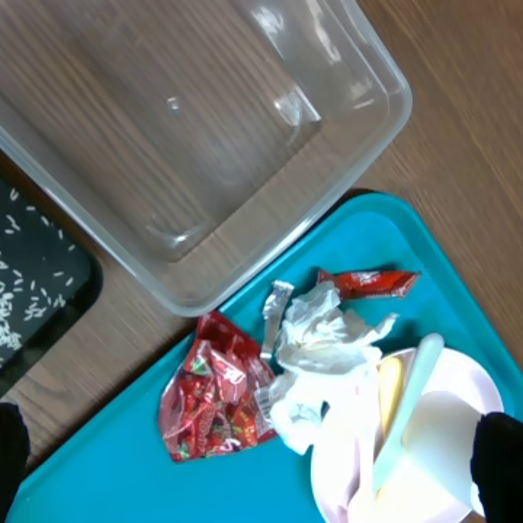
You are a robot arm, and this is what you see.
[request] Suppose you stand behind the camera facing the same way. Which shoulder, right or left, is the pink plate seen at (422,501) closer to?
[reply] Right
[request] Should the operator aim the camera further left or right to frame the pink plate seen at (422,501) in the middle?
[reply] Right
